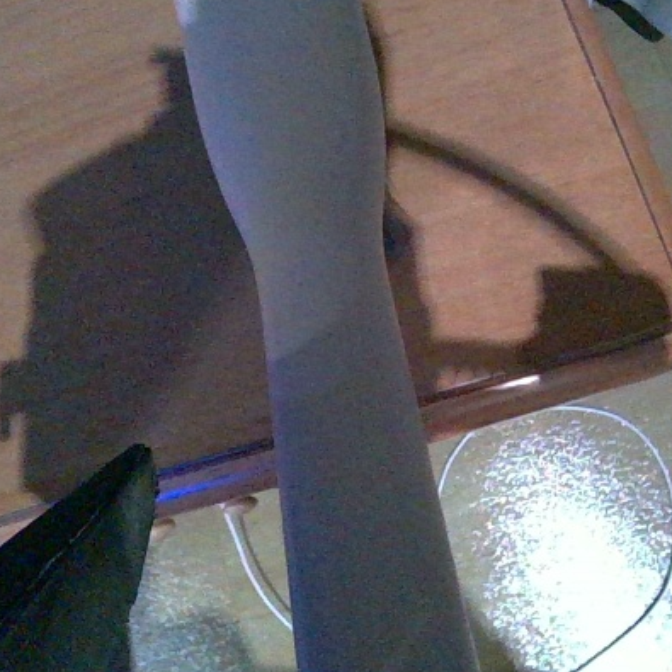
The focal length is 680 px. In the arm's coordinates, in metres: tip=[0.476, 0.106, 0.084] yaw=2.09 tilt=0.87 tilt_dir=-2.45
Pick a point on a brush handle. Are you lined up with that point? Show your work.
Brush handle: at (358, 494)
Where the gripper would land if lowered straight down: (425, 473)
Gap right in the image ≈ -0.010 m
Gap up in the image ≈ -0.003 m
Image right, in the arm's axes = (cos(yaw), sin(yaw)) = (cos(2.09), sin(2.09)) = (-0.496, 0.868)
Image up, in the arm's axes = (-sin(yaw), cos(yaw)) = (-0.868, -0.496)
Move = gap right × image right + gap up × image up = -0.010 × (-0.496, 0.868) + (-0.003) × (-0.868, -0.496) = (0.008, -0.007) m
New position = tip + move = (0.476, 0.106) + (0.008, -0.007) = (0.484, 0.099) m
Distance to move = √(0.008² + (-0.007)²) = 0.011 m
Lined up (within 0.02 m)? 0.011 < 0.02, so yes
